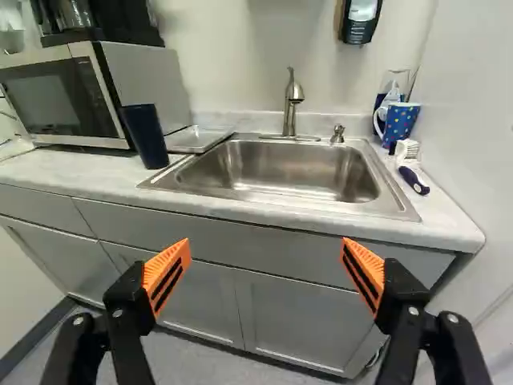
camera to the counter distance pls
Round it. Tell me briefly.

Depth: 52 cm.

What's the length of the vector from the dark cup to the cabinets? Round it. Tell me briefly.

Roughly 52 cm.

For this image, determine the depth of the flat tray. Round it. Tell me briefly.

79 cm from the camera.

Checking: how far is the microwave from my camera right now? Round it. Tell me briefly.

57 cm from the camera.

